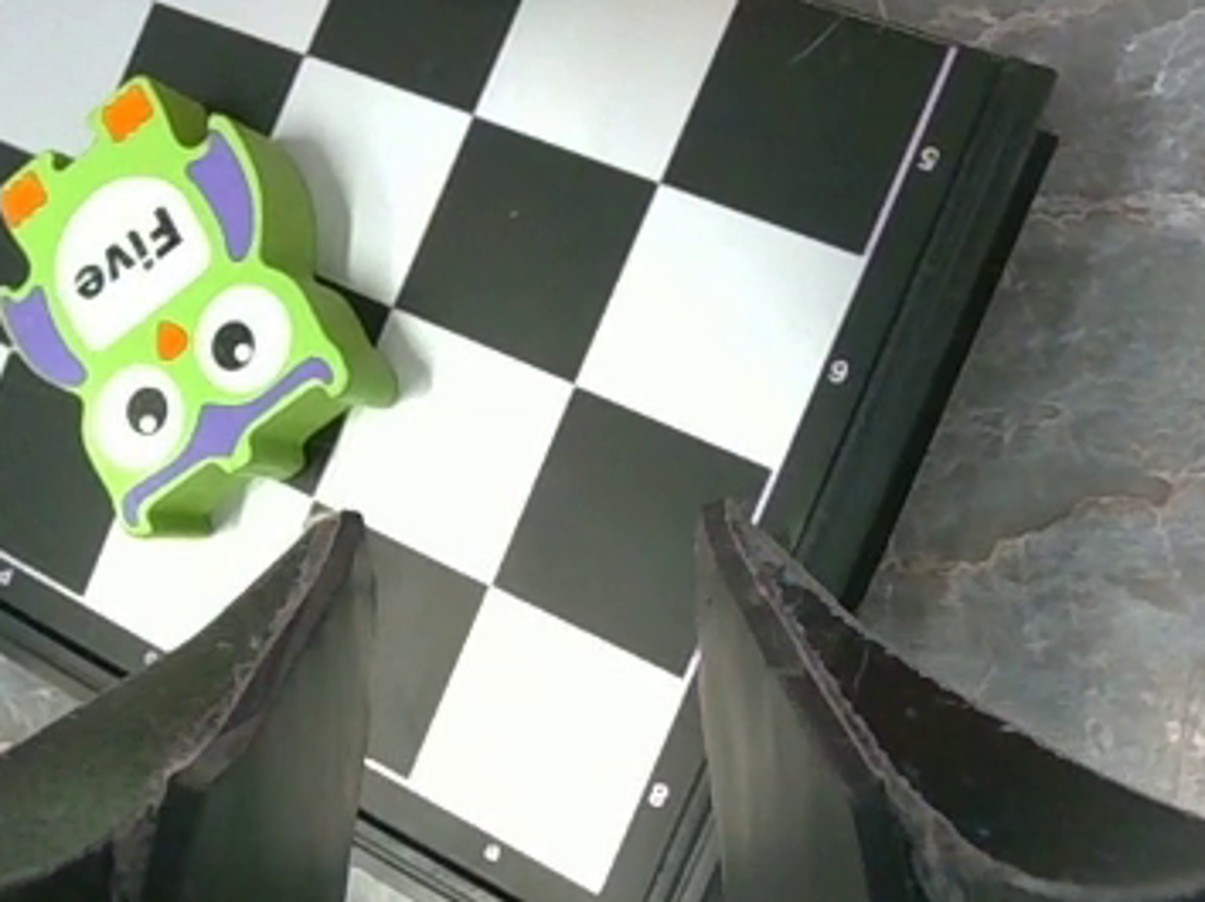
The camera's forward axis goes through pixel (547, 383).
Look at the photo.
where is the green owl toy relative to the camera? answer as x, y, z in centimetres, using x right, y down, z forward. (-6.3, -1.2, 24.4)
